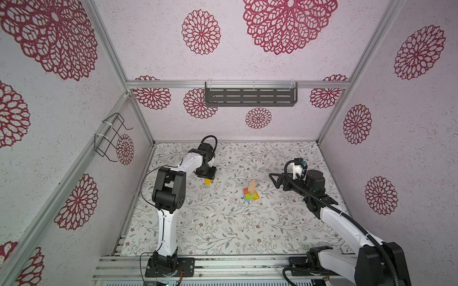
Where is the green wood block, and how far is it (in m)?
(248, 196), 0.947 m
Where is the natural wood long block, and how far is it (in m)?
(252, 188), 0.890 m
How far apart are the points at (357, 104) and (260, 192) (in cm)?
69.1
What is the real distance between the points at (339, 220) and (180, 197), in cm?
49.6
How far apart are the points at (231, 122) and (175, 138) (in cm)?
41.6
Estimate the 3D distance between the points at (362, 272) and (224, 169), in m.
0.777
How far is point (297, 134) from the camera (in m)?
1.256
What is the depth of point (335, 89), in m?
1.002
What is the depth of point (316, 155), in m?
1.164
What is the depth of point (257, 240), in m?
0.830
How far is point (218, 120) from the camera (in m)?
1.153
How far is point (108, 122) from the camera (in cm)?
79.6
